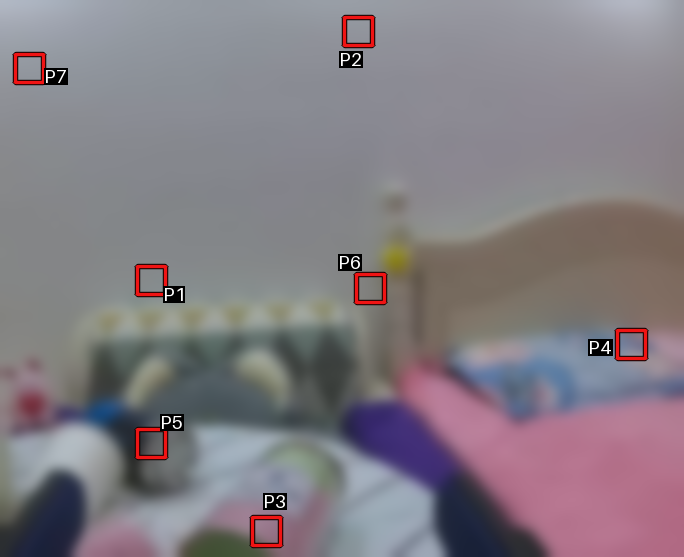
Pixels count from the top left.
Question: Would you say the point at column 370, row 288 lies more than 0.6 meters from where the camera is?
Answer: yes

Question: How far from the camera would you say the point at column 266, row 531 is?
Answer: Roughly 0.22 meters.

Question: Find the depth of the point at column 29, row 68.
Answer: Estimated at 1.21 meters.

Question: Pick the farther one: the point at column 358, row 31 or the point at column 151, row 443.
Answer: The more distant is the point at column 358, row 31.

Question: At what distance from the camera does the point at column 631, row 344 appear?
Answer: It's 1.23 meters away.

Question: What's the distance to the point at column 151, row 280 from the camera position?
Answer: Roughly 1.31 meters from the viewpoint.

